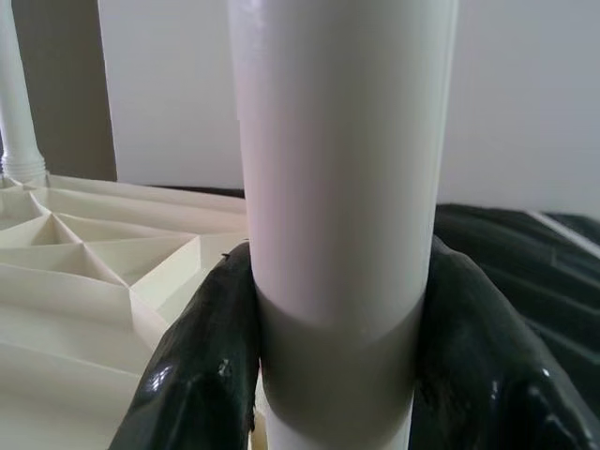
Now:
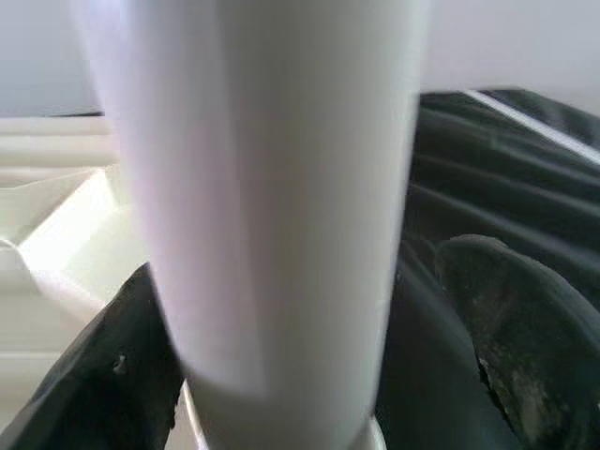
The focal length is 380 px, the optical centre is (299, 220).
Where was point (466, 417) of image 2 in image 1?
out of view
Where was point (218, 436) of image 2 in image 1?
on the gripper
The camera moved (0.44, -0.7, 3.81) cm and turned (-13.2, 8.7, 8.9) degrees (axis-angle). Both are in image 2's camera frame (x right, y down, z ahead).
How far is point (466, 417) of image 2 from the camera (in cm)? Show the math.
Same point in image 1: out of view, so can't triangulate
Depth by eye ≈ 6.5 cm
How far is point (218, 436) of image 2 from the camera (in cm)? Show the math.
Same point in image 1: it moves with the camera, so can't triangulate
Depth by eye ≈ 6.9 cm
